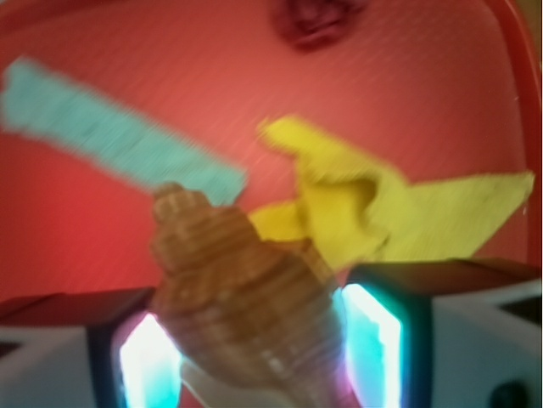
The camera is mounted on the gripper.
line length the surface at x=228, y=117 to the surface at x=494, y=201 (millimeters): 168
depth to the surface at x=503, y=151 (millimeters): 169
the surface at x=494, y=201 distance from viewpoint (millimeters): 160
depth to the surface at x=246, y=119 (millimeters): 161
